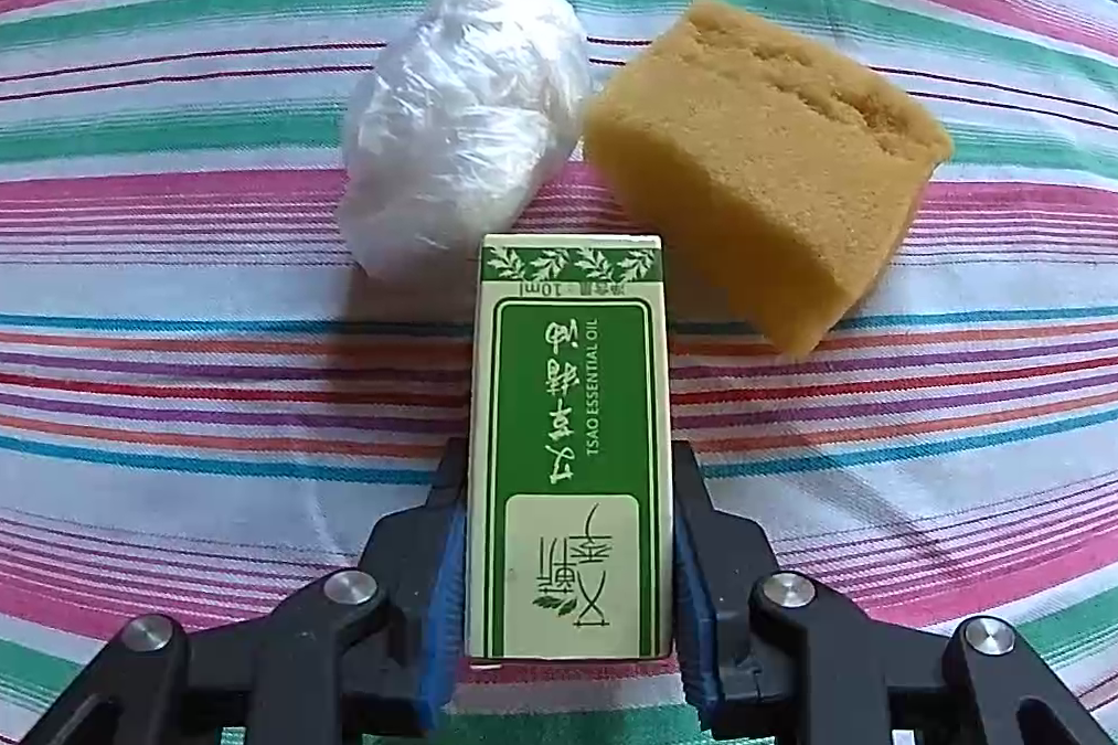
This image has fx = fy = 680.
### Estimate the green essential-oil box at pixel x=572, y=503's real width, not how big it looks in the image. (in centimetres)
Around 3.0 centimeters

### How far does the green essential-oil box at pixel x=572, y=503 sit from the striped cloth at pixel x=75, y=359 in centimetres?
Around 12.0 centimeters

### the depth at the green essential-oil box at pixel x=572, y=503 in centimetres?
Around 9.7 centimeters

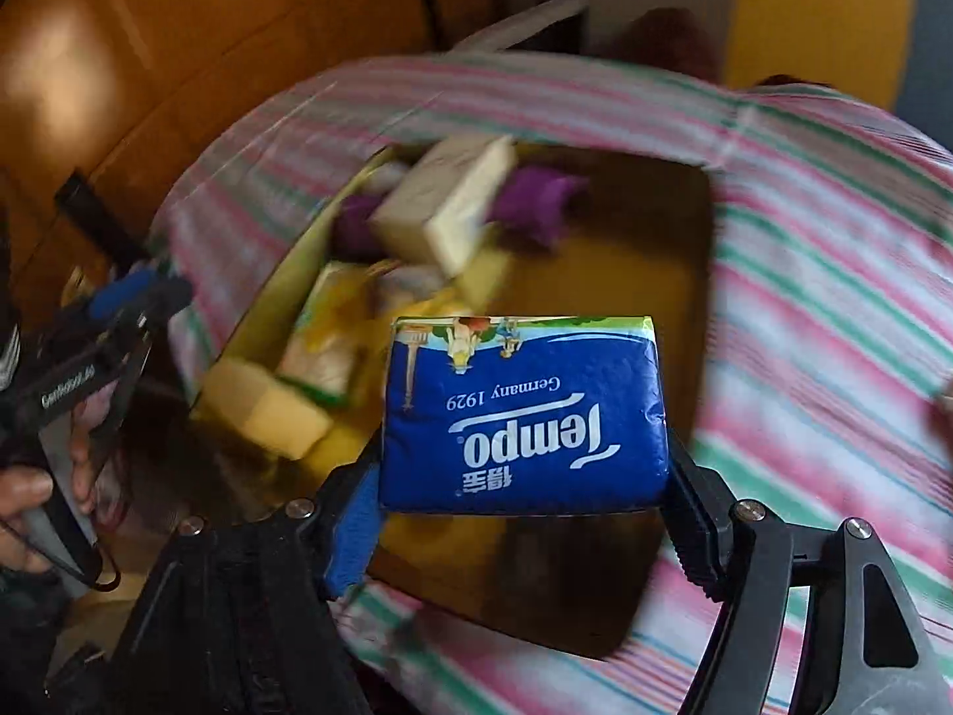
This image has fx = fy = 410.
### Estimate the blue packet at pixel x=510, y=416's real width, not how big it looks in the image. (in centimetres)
Around 5.1 centimeters

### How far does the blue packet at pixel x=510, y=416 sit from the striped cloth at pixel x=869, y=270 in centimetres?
Around 32.2 centimeters

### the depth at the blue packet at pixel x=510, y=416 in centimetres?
Around 9.9 centimeters

